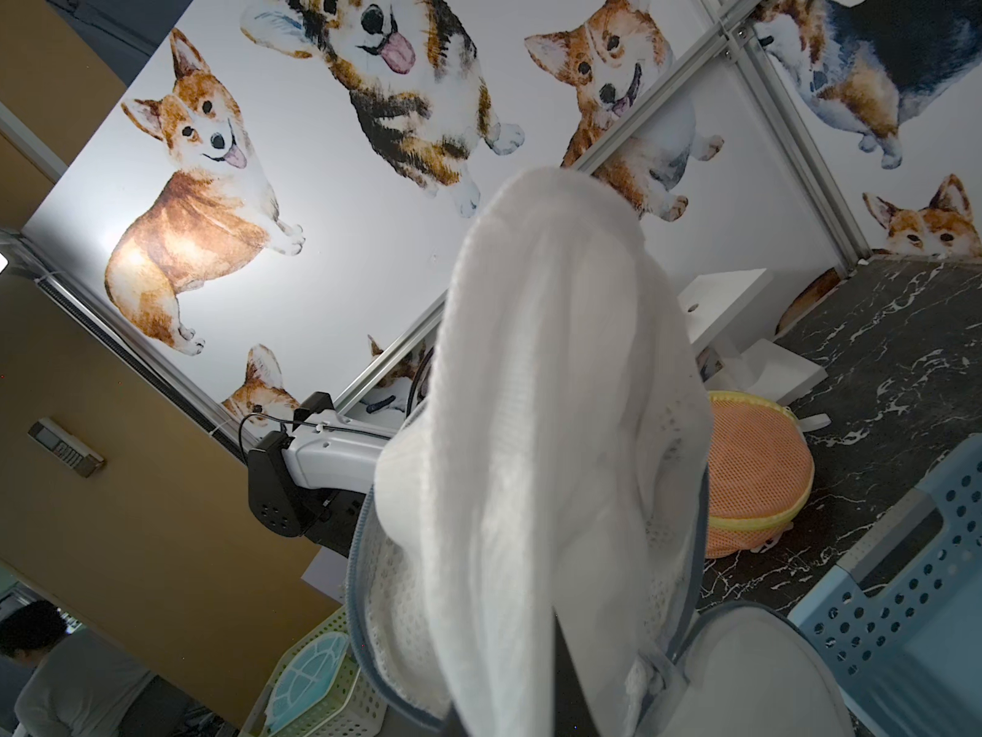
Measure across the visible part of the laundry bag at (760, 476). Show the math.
Real size ≈ 16.5 cm
Opposite edges: (759, 546), (762, 398)
Size in pixels = √((762 − 759)² + (546 − 398)²) = 148 px
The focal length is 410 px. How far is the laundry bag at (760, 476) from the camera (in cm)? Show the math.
Depth = focal length × real size ÷ size in pixels = 410 × 16.5 ÷ 148 = 45.7 cm
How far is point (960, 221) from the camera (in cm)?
53.9
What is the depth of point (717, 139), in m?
0.674
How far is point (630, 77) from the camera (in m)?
0.643
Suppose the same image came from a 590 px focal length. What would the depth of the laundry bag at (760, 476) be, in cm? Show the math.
Depth = focal length × real size ÷ size in pixels = 590 × 16.5 ÷ 148 = 65.8 cm
